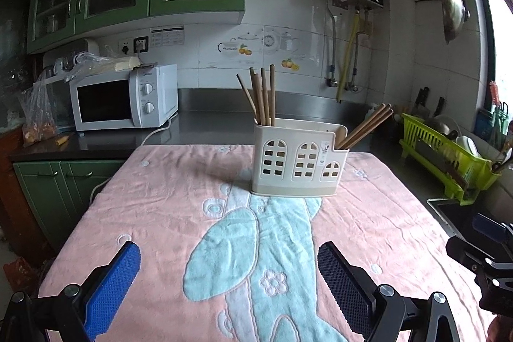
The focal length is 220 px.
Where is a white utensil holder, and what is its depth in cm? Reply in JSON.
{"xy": [297, 160], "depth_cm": 40.1}
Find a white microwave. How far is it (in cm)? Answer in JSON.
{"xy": [140, 97], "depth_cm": 74.9}
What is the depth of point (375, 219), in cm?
37.3
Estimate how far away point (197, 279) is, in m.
0.270
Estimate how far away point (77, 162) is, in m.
0.699
